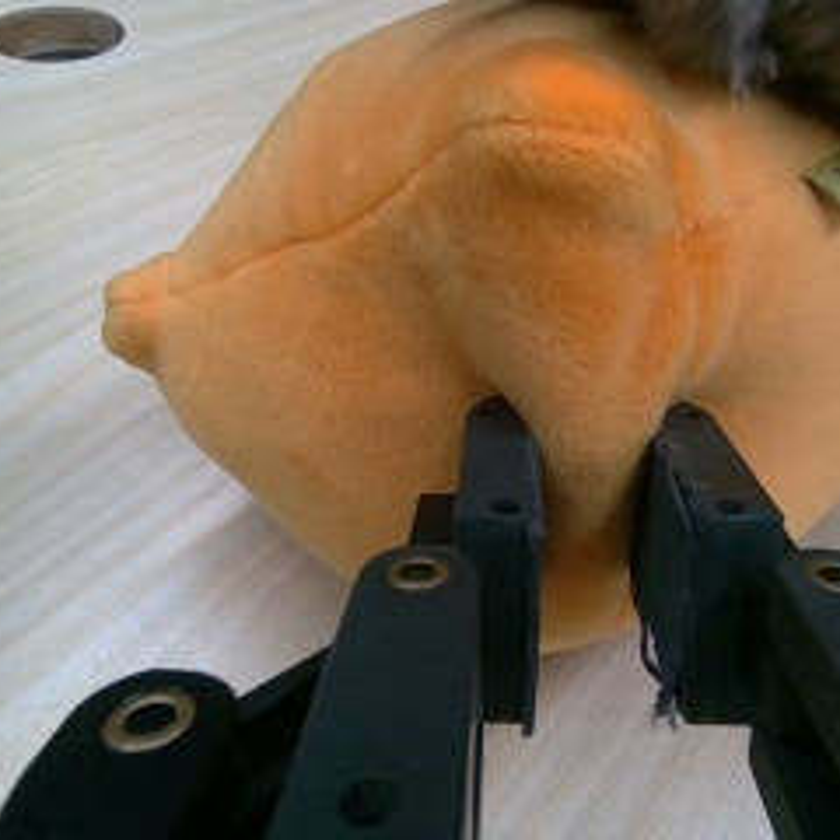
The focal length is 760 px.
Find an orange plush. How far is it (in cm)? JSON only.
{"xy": [582, 236], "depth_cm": 8.1}
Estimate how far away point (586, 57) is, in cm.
8.3
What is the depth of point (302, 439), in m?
0.104
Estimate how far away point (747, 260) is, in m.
0.093
